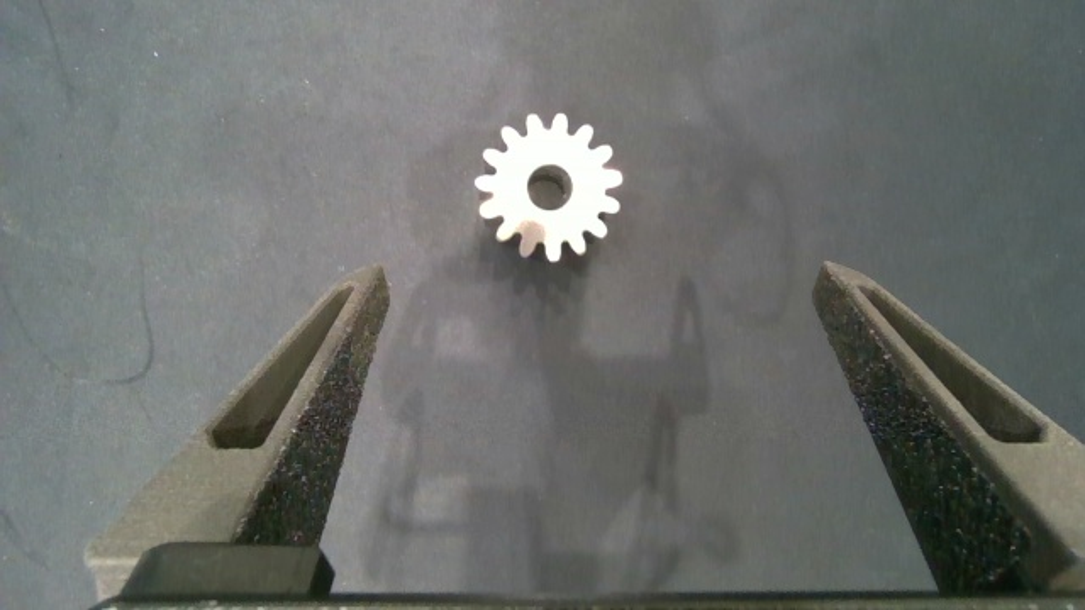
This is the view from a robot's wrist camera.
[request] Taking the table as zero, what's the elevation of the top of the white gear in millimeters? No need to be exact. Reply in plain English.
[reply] It reaches 31 mm.
